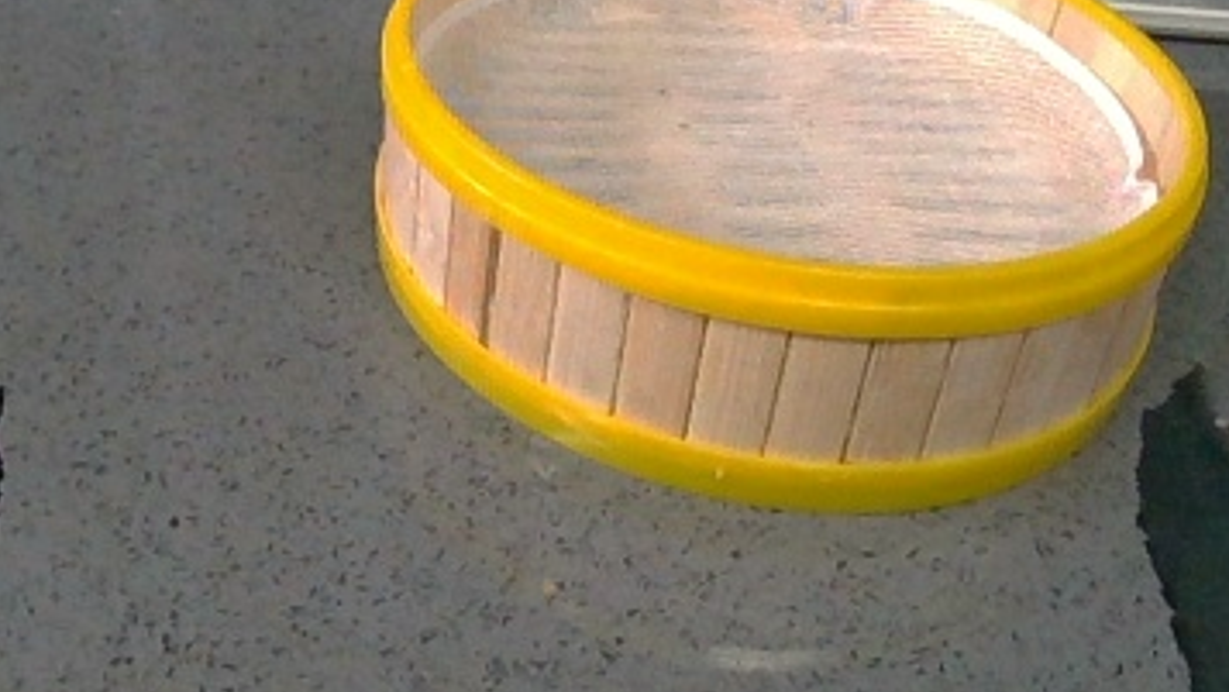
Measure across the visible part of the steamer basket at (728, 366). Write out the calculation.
Actual span ≈ 18.7 cm
Edges: (387, 102), (1155, 294)
Span in the image = sqrt((1155 - 387)^2 + (294 - 102)^2) = 792 px
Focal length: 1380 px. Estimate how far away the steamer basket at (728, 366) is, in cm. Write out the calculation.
Depth = focal length * actual span / span in the image = 1380 * 18.7 / 792 = 32.6 cm
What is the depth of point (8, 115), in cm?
44.7
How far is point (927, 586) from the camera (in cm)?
29.9
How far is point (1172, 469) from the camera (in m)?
0.10
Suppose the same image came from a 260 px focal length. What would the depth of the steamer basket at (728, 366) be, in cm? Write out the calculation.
Depth = focal length * actual span / span in the image = 260 * 18.7 / 792 = 6.1 cm
